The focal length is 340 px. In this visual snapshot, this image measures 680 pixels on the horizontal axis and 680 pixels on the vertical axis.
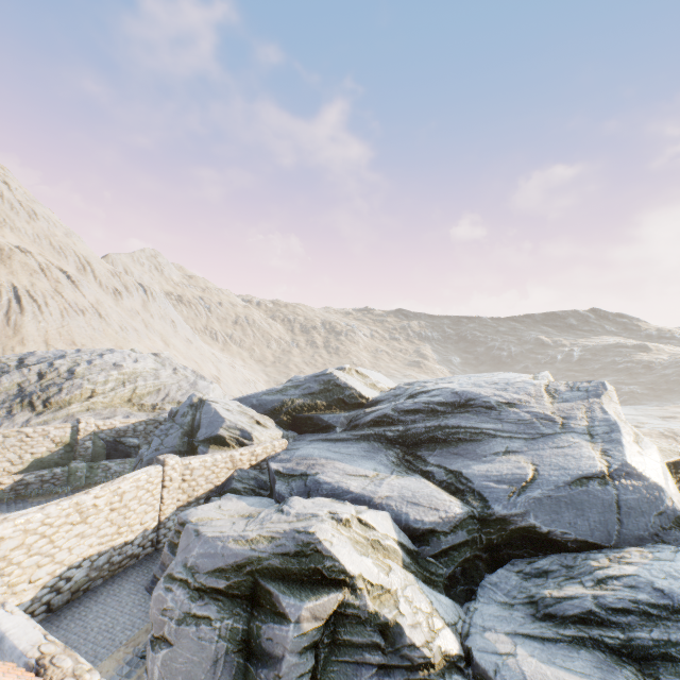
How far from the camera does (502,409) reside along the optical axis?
15016 millimetres

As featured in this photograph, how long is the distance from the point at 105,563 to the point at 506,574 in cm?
1205

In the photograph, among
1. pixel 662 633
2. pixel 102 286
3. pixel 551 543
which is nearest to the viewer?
pixel 662 633

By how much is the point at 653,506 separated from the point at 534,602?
15.5 ft

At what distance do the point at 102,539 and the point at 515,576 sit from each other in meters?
12.2

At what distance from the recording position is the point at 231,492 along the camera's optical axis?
1445 centimetres

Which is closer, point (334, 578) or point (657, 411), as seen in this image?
point (334, 578)

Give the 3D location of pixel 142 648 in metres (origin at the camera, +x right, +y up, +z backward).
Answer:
(-4.87, -7.62, -8.40)

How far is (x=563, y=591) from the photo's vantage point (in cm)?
802

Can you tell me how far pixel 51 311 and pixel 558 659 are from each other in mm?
63903

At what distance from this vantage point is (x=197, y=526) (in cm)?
919

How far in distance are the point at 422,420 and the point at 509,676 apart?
10.3 m

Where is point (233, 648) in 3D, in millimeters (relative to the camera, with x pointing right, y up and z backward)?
(-2180, -6301, -6941)

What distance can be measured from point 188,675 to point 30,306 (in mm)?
57610

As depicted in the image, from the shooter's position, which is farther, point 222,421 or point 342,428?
point 342,428

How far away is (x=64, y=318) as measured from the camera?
50.5 metres

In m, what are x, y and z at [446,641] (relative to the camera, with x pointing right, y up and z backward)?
(2.35, -6.62, -7.47)

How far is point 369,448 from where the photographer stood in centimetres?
1580

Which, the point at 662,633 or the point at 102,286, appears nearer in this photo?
the point at 662,633

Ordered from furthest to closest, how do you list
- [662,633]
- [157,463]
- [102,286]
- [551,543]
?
[102,286]
[157,463]
[551,543]
[662,633]

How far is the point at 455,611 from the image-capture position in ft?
27.6

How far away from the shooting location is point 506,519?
32.2ft

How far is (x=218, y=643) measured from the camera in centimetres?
695
